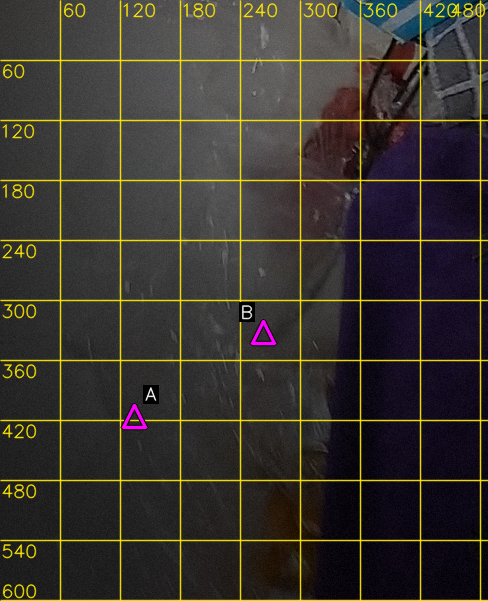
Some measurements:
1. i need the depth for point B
About 318 millimetres
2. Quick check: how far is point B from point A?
About 130 millimetres
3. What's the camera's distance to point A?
About 376 millimetres
